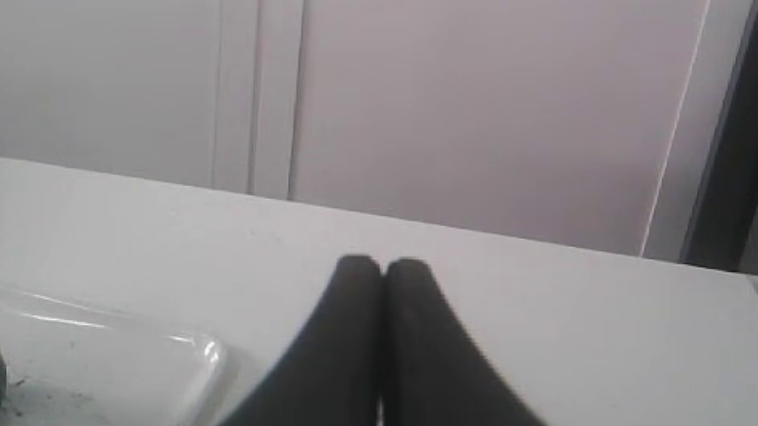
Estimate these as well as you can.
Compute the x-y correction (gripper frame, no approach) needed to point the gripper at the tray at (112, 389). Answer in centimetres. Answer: 16 centimetres left and 26 centimetres down
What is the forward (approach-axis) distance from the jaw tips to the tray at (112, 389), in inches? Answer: approximately 12 inches
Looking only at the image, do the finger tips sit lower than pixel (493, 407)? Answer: no
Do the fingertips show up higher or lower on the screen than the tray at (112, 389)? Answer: higher
